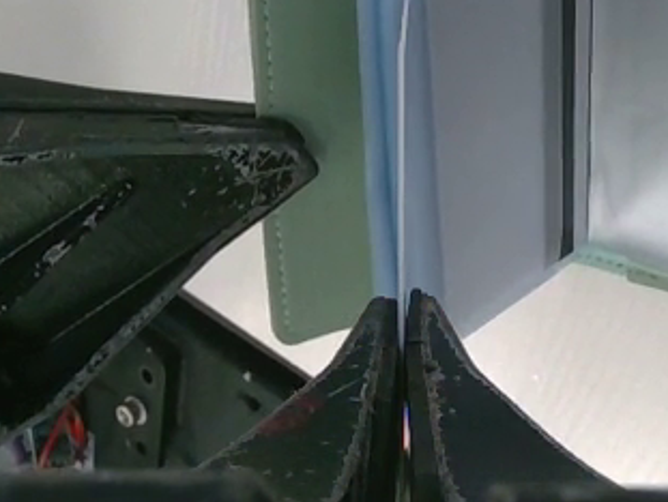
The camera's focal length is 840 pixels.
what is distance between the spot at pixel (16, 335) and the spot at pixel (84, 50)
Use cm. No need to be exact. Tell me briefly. About 19 cm apart.
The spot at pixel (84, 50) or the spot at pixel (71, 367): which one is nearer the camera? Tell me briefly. Looks like the spot at pixel (71, 367).
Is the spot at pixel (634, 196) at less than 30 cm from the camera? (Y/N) Y
